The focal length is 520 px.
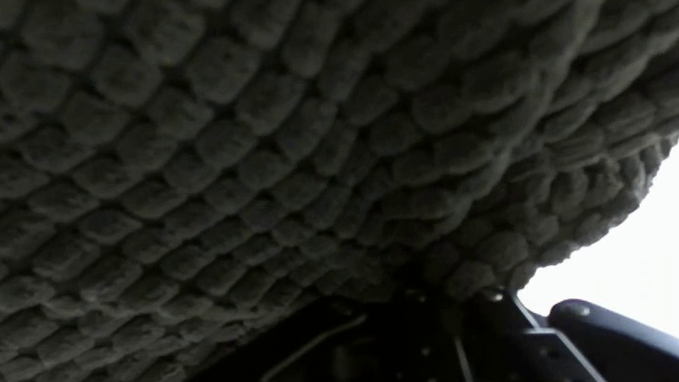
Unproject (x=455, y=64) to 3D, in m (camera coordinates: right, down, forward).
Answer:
(0.020, -0.022, 0.091)

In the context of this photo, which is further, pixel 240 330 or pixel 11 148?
pixel 240 330

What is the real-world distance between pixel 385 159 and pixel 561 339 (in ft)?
0.16

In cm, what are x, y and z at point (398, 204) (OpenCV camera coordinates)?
(1.2, 0.3, 11.0)

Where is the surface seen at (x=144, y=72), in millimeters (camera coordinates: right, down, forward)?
(-31, -19, 84)

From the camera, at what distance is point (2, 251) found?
9.7 cm

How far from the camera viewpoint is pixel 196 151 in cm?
9.5

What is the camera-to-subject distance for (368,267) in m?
0.12

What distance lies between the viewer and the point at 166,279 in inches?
4.28

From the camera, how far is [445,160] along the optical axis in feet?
0.33

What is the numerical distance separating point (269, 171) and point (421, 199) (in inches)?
1.24

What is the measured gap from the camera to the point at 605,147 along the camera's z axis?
0.11m

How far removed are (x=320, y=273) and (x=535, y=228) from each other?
50mm

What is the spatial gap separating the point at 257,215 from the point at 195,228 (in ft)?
0.04

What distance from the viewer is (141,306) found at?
0.357 feet

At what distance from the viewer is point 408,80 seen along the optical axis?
0.09 metres

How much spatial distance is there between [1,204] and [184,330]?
0.05 m

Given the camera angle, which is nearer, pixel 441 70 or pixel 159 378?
pixel 441 70

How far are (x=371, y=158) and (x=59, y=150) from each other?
57 mm

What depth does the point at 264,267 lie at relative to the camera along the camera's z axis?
0.382 ft
